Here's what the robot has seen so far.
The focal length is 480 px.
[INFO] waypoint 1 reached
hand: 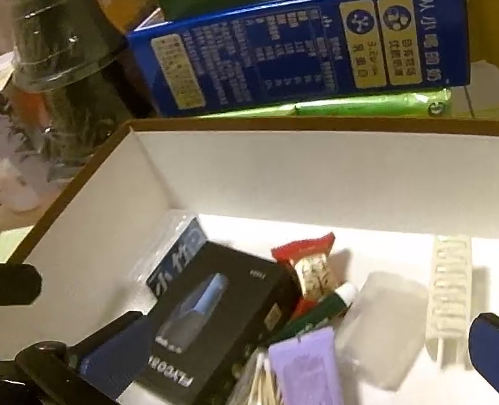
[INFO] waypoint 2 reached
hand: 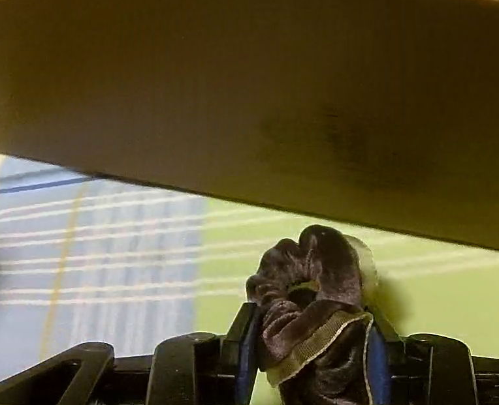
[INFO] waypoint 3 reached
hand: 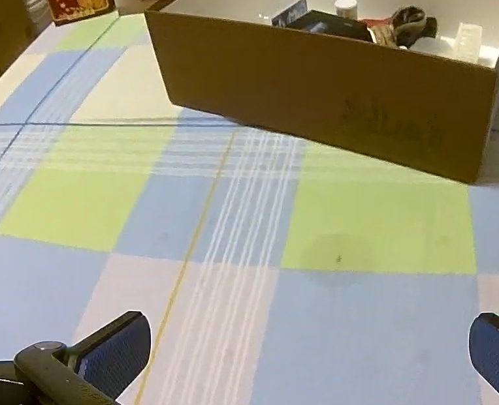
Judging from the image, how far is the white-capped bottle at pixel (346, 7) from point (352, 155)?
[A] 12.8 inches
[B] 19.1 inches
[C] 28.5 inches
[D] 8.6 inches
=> D
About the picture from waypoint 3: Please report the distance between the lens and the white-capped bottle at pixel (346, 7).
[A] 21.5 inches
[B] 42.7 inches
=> A
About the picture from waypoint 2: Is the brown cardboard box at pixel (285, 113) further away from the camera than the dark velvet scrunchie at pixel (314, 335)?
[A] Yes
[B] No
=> A
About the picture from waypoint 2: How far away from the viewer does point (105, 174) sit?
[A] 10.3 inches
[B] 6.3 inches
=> A
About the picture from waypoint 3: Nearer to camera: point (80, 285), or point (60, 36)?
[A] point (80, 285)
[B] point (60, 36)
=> A
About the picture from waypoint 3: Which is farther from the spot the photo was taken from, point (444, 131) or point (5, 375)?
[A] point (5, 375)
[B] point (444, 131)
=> B
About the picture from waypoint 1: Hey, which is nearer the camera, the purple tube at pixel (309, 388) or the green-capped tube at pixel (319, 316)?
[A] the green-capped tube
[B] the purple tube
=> B
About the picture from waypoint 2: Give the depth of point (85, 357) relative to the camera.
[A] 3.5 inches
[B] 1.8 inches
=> A
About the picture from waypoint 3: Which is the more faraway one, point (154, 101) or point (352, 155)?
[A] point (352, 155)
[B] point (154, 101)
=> B
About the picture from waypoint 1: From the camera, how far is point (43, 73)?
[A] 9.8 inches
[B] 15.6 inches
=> B
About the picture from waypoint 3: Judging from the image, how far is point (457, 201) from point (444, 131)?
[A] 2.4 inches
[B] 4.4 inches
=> A
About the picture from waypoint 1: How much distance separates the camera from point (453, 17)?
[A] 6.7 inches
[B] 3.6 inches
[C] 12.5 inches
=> C
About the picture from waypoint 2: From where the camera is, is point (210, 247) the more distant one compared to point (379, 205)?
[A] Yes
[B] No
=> A
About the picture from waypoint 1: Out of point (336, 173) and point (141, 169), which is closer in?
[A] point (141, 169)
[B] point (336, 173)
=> B
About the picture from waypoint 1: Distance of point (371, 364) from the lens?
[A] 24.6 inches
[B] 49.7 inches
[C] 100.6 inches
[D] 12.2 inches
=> D
